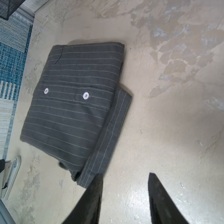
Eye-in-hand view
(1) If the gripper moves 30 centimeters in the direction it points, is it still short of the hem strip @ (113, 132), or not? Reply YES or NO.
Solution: NO.
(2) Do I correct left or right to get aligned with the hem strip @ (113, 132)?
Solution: left
